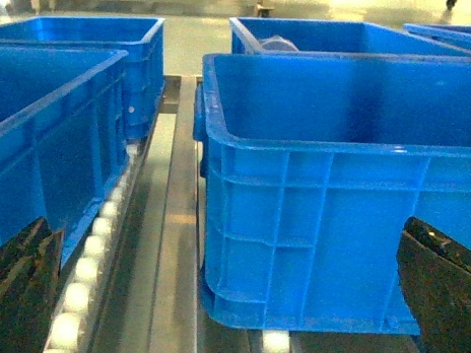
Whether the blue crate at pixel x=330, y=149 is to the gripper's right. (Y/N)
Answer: Y.
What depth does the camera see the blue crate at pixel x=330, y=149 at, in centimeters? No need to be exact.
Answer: 25
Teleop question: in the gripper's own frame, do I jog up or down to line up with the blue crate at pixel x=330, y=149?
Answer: down
